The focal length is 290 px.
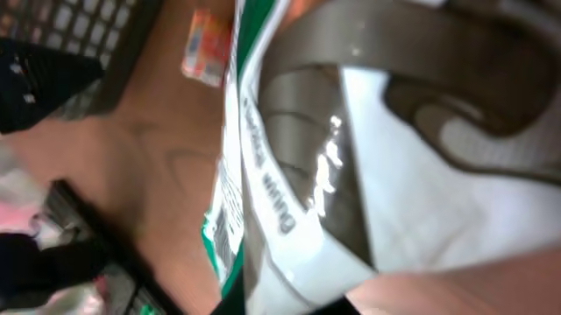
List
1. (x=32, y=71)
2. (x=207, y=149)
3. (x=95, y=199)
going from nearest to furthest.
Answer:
1. (x=32, y=71)
2. (x=207, y=149)
3. (x=95, y=199)

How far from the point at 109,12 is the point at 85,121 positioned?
8.69 inches

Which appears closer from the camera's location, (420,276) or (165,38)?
(420,276)

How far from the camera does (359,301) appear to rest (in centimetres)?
27.7

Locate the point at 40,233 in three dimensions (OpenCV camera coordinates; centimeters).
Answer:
(-40.9, 13.3, 48.5)

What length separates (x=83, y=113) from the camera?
45.1cm

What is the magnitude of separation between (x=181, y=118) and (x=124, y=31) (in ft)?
0.53

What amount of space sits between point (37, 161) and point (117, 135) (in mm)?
266

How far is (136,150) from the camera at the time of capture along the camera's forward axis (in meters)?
0.45

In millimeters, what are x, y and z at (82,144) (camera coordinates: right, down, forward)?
(-358, -21, 517)

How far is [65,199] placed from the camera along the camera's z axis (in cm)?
48.3

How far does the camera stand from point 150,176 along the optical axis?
1.404 feet

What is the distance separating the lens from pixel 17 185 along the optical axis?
612 mm

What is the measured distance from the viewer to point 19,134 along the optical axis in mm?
630

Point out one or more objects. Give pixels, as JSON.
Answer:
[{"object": "bag", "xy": [351, 157]}]

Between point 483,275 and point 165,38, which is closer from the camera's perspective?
point 483,275

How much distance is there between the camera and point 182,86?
41.4 cm

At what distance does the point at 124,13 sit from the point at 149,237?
1.079ft
